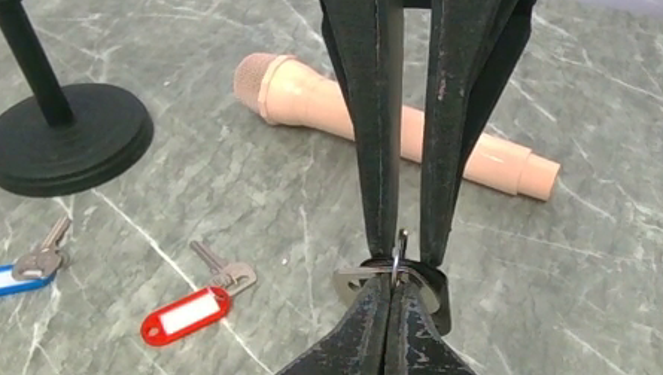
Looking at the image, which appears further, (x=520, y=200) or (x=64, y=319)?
(x=520, y=200)

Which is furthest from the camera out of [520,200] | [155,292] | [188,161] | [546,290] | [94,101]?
[94,101]

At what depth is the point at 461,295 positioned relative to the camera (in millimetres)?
356

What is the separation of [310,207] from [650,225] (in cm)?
21.5

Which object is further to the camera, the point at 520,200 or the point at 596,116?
the point at 596,116

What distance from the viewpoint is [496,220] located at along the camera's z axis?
0.394 m

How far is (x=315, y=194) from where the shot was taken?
0.427m

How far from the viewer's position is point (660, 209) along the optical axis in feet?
1.275

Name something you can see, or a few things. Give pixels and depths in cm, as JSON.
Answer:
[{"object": "pink microphone", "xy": [291, 93], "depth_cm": 45.3}, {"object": "red-tagged key", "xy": [186, 316], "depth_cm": 36.0}, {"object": "table", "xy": [626, 274], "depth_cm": 35.4}, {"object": "blue-tagged key", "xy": [8, 284], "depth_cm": 39.0}]

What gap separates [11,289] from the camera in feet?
1.272

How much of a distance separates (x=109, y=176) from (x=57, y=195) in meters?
0.034

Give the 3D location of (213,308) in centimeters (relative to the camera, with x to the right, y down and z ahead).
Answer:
(-6.3, 6.7, 36.2)

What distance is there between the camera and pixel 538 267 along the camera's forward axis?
1.194 ft

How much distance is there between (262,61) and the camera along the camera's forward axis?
18.14 inches

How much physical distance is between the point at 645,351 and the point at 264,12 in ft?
1.456

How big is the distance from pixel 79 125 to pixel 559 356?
1.152ft

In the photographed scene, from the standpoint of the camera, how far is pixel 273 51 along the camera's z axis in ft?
1.837

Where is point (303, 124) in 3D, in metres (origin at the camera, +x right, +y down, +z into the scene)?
(-0.018, -0.044, 0.462)
